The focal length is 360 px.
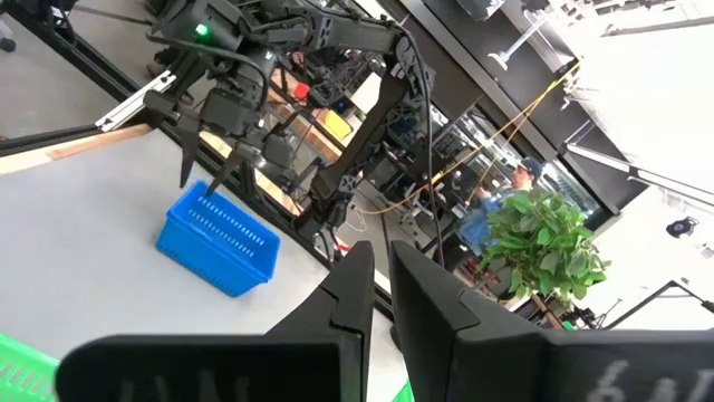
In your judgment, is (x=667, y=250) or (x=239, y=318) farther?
(x=667, y=250)

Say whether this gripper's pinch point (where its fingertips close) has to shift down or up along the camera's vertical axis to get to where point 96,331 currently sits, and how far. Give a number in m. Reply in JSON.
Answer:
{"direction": "down", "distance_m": 0.103}

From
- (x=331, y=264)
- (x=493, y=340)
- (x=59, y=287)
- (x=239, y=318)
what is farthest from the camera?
(x=331, y=264)

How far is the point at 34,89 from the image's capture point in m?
1.759

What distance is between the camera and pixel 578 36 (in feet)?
11.214

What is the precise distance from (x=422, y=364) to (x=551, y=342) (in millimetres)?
45

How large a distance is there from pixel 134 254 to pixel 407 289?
17.41 inches

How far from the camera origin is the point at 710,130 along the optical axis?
2950 millimetres

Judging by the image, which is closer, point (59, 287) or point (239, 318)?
point (59, 287)

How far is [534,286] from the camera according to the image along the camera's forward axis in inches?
24.62

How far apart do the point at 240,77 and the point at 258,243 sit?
0.863 ft

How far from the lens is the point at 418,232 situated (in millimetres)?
4963

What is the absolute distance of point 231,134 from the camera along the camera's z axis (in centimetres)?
45.6

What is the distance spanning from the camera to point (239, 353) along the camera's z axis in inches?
1.35

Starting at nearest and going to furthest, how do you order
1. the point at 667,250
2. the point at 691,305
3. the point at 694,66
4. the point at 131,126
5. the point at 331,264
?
the point at 131,126
the point at 331,264
the point at 694,66
the point at 691,305
the point at 667,250

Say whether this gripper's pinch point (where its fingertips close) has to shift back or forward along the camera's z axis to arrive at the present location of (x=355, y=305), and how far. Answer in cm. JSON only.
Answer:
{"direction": "back", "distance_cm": 4.2}

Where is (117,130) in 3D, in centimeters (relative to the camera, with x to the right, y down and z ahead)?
(-38.5, -11.2, 58.4)

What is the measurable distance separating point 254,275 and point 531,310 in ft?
12.232

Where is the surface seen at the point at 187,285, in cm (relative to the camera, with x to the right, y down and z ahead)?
(-20.9, 10.8, 45.3)

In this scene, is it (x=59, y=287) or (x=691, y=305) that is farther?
(x=691, y=305)

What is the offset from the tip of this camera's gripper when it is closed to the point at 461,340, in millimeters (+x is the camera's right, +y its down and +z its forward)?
(6, 3, -54)

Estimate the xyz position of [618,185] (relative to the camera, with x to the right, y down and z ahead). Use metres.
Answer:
(3.070, -0.153, 4.187)

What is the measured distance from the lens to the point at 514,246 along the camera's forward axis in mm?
617

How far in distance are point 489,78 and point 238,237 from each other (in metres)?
4.339

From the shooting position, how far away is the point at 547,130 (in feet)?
13.874

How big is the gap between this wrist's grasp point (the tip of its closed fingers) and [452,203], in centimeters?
461.7

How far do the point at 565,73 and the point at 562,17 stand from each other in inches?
31.61
